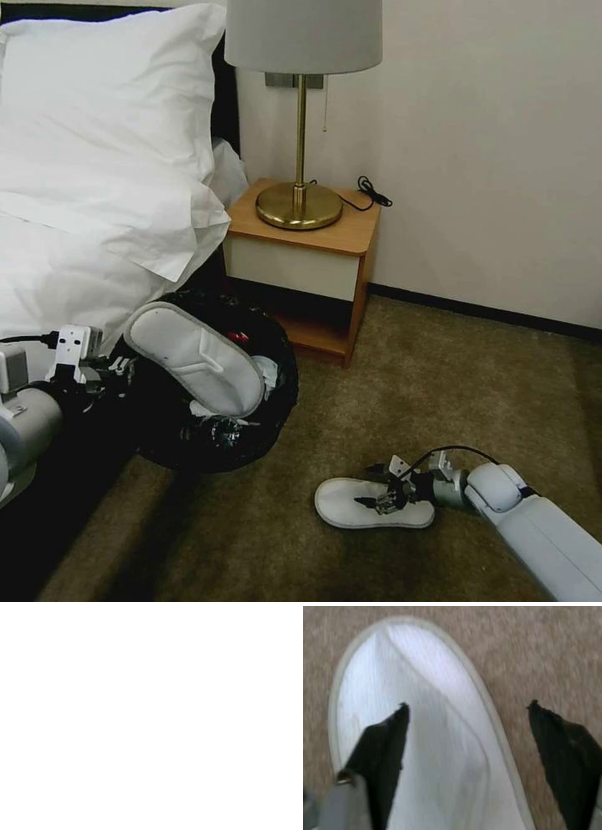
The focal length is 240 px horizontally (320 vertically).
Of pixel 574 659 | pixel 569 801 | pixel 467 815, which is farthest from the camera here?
pixel 574 659

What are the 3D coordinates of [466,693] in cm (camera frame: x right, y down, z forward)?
(0.9, -1.2, 15.4)

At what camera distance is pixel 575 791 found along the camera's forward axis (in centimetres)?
8.7

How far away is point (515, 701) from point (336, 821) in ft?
0.45

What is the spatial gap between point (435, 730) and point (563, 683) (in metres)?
0.10

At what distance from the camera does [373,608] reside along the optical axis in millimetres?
215

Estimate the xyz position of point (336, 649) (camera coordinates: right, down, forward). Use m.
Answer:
(-0.099, -0.044, 0.203)

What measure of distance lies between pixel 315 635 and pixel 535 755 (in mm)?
198

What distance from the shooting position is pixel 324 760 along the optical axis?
0.561 feet

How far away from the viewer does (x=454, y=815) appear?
134mm

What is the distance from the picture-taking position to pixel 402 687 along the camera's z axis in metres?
0.15

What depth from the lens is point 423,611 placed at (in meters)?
0.21

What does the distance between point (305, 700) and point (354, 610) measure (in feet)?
0.24

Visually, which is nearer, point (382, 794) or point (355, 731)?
point (382, 794)

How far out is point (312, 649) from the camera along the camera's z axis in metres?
0.20

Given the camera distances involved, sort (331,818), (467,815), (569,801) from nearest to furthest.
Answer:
1. (331,818)
2. (569,801)
3. (467,815)

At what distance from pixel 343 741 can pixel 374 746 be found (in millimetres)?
69

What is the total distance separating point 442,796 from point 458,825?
0.049 ft

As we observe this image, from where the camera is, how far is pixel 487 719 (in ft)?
0.51

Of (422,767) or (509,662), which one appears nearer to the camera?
(422,767)

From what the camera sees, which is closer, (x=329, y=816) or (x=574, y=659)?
(x=329, y=816)

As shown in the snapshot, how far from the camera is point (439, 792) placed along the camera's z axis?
136 millimetres

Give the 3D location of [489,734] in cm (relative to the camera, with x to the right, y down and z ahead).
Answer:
(2.3, 0.8, 15.2)
